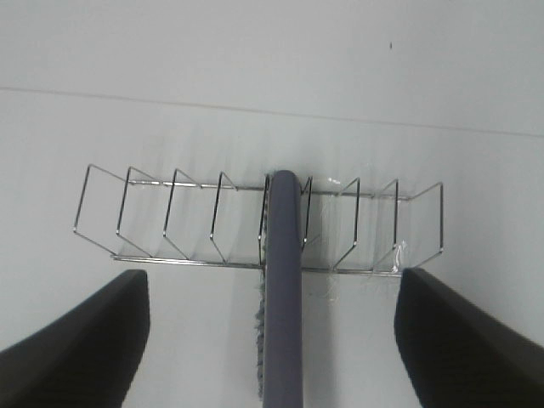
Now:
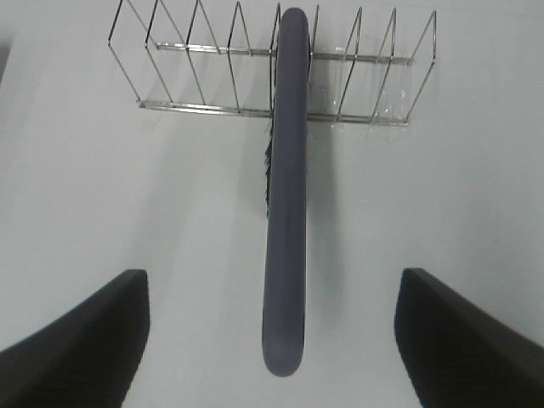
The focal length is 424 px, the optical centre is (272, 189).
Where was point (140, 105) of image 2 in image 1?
[116, 258]
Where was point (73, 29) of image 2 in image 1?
[35, 163]
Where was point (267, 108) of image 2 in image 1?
[256, 261]
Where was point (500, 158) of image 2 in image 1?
[510, 315]
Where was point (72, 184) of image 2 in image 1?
hidden
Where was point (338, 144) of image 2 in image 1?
[335, 300]
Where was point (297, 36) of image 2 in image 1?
[289, 231]
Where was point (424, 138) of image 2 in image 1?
hidden
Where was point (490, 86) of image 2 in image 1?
[496, 227]
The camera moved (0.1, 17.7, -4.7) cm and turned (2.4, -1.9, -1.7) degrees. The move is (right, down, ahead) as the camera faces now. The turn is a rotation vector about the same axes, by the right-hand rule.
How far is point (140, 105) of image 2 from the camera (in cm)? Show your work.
Match in image 1: (116, 258)
Lens distortion: small
Without the rotation = (116, 258) rotated by (-2.4, 1.9, 1.7) degrees = (128, 271)
Parallax in y = 271 - 105 = 166 px
Pixels from centre = 271 - 189 = 82 px
Depth = (focal length * move down - pixels from centre * move ahead) / parallax = (424 * 17.7 - 82 * (-4.7)) / 166 = (7504.8 - (-385.4)) / 166 = 7890.2 / 166 = 47.5 cm
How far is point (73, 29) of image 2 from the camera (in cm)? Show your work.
Match in image 1: (35, 163)
Lens distortion: small
Without the rotation = (35, 163) rotated by (-2.4, 1.9, 1.7) degrees = (54, 174)
Parallax in y = 174 - 29 = 145 px
Pixels from centre = 174 - 189 = -15 px
Depth = (focal length * move down - pixels from centre * move ahead) / parallax = (424 * 17.7 - (-15) * (-4.7)) / 145 = (7504.8 - 70.5) / 145 = 7434.3 / 145 = 51.3 cm
